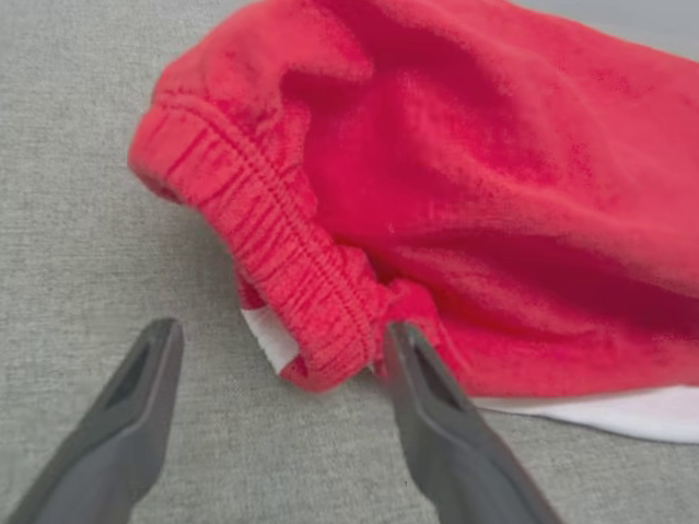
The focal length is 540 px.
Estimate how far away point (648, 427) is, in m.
0.162
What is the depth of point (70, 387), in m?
0.135
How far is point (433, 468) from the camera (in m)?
0.079
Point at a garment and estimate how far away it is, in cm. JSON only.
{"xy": [469, 171], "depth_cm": 12.7}
